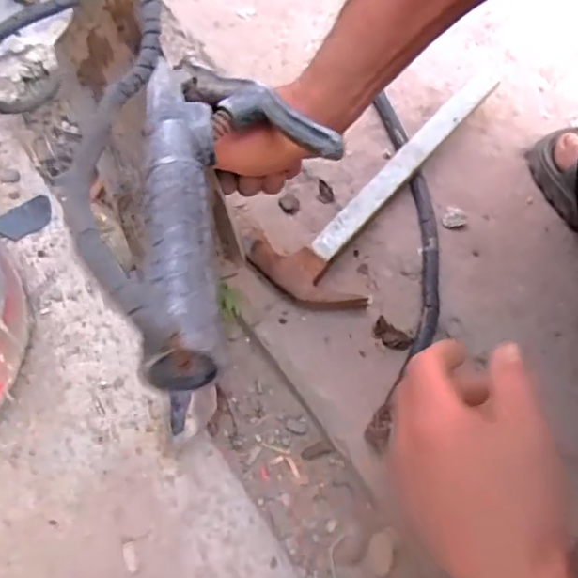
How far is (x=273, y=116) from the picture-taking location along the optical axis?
14.09 inches

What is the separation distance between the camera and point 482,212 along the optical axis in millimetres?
592

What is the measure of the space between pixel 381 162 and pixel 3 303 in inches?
15.57

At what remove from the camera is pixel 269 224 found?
0.590 meters

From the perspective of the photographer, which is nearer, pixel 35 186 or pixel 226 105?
pixel 226 105

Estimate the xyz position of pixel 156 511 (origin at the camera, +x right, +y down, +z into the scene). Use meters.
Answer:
(-0.106, 0.179, 0.462)

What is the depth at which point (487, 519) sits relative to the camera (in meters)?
0.273

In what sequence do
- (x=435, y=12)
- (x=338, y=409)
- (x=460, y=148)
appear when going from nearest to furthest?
1. (x=435, y=12)
2. (x=338, y=409)
3. (x=460, y=148)

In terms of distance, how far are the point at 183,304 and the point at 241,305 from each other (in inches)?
11.43

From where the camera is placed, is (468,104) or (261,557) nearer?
(261,557)

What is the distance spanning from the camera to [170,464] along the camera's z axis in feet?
1.585

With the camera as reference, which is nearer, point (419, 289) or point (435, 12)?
point (435, 12)

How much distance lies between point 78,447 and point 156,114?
0.288 m

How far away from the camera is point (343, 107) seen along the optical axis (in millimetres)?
383

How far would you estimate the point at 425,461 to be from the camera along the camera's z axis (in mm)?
292

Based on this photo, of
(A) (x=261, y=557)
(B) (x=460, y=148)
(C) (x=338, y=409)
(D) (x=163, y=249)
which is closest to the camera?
(D) (x=163, y=249)

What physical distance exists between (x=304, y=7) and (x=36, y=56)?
1.072 feet

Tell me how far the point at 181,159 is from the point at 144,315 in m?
0.128

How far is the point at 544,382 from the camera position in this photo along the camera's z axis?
1.741ft

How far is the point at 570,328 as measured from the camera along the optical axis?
55.4 cm

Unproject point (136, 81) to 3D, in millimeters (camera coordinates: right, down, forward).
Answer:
(-103, -140, 389)

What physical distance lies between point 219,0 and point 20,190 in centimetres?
35.1

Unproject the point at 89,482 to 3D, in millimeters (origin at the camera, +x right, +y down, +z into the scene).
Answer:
(-163, 158, 471)
